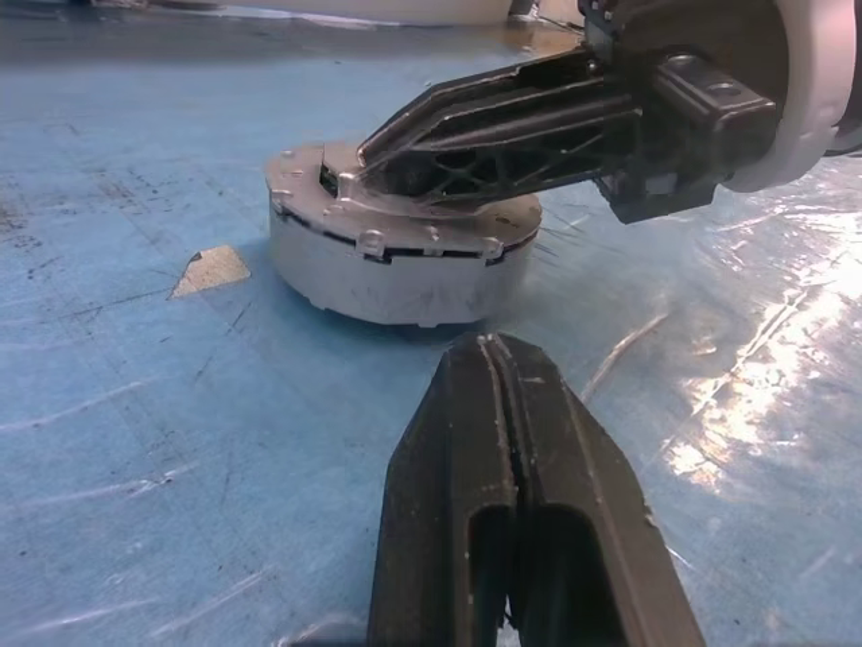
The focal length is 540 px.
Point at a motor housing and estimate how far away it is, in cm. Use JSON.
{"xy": [392, 276], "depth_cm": 15.0}
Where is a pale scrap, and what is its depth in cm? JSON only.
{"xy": [210, 271], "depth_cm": 18.8}
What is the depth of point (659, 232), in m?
0.282
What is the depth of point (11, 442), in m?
0.119
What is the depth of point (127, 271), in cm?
18.0
